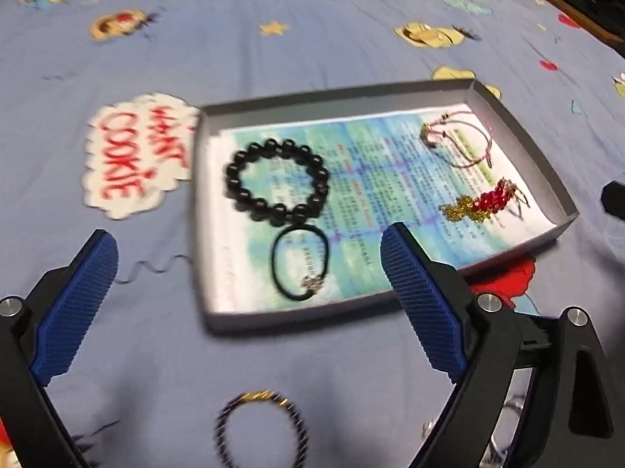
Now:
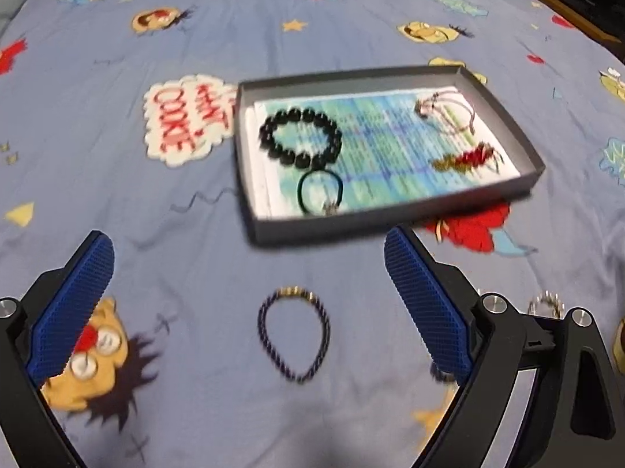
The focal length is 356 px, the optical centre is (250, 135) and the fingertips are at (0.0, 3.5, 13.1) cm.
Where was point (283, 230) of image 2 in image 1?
[249, 320]
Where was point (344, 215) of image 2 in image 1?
[330, 304]
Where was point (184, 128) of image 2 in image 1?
[133, 167]
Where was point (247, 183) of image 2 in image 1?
[205, 246]
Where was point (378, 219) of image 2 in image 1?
[375, 301]
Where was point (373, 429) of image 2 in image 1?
out of view
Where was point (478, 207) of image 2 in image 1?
[498, 268]
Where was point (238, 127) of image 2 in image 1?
[198, 166]
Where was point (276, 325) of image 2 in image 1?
[239, 438]
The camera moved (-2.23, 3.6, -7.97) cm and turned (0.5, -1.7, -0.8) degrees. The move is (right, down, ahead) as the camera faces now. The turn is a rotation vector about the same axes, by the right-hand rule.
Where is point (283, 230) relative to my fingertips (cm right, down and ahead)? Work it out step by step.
Match in image 1: (249, 320)
Lens distortion: too large to triangulate
Estimated depth ≈ 26.2 cm
Right of the camera ≈ 2.5 cm
Down from the camera ≈ 7.2 cm
Offset = (right, down, depth) - fingertips = (2.5, 7.2, 26.2) - (0.0, 3.5, 13.1) = (2.5, 3.7, 13.1) cm
Is that point where the fingertips would close? no
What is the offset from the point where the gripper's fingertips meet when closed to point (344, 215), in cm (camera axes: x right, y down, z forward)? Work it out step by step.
Match in image 1: (330, 304)
Lens distortion: too large to triangulate
Estimated depth ≈ 25.6 cm
Right of the camera ≈ 7.0 cm
Down from the camera ≈ 6.0 cm
Offset = (right, down, depth) - fingertips = (7.0, 6.0, 25.6) - (0.0, 3.5, 13.1) = (7.0, 2.5, 12.5) cm
Is that point where the fingertips would close? no
